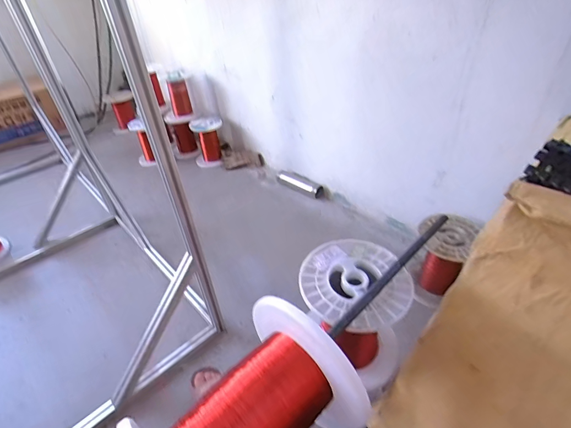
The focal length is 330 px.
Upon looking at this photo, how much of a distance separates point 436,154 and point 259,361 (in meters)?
0.864

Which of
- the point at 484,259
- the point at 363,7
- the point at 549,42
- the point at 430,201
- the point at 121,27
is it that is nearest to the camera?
the point at 121,27

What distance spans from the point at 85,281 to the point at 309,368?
3.616ft

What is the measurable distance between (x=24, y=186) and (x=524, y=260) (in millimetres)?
2163

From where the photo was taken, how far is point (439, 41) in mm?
922

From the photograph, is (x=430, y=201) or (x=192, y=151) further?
(x=192, y=151)

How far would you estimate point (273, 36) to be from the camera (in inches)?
52.06

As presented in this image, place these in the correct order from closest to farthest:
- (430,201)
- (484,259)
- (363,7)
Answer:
1. (484,259)
2. (363,7)
3. (430,201)

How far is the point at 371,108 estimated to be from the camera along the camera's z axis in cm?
115.3

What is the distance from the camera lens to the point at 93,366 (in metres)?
0.955

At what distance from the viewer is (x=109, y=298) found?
3.773ft

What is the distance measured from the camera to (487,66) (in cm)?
85.5

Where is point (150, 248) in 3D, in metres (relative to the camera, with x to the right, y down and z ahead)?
(-0.519, 0.135, 1.286)

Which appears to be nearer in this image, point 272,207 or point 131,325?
point 131,325

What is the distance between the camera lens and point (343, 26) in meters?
1.103

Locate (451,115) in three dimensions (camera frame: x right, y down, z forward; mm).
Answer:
(471, -278, 944)

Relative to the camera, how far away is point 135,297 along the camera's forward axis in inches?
45.00

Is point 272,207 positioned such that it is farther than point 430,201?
Yes

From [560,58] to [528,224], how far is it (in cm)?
46.5

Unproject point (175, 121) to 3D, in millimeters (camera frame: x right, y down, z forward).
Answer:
(-615, -515, 1865)

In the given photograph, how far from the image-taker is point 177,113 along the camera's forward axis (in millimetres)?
1829

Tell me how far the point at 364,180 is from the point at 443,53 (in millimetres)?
521

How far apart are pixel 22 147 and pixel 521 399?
2.758 m
